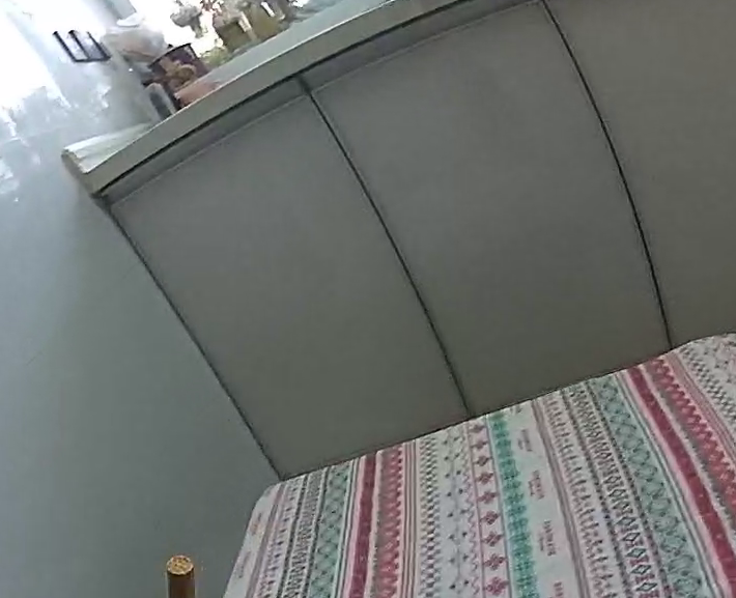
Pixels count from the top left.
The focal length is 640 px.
Tell which is farther away: the point at (107,535) or the point at (271,115). The point at (271,115).
Please identify which of the point at (381,30) and the point at (336,514) is nearest the camera. The point at (336,514).
I want the one farther from the camera, the point at (690,289) or the point at (381,475). The point at (690,289).
How far is the point at (432,56) from me, looking through this camera, in m? Around 0.945 meters.
Determine the distance from the point at (107,535) to the point at (381,475). I need it in m. Around 0.360 meters.
